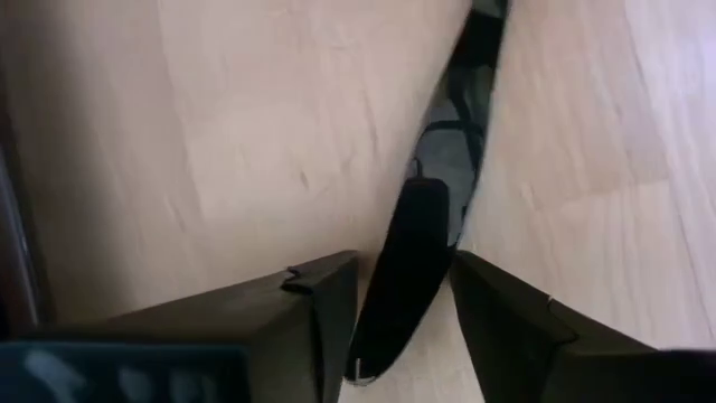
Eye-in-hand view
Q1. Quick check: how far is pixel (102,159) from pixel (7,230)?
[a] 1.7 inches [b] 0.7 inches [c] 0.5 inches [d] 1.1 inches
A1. d

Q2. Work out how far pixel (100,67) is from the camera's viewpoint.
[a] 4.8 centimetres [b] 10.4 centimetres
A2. b

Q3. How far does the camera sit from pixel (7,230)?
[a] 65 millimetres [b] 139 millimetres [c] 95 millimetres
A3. c

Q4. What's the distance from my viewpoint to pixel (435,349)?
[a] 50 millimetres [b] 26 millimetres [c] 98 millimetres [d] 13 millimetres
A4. c

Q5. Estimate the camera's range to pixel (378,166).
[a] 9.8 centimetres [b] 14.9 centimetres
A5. a

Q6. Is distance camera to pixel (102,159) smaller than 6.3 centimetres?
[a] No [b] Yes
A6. a

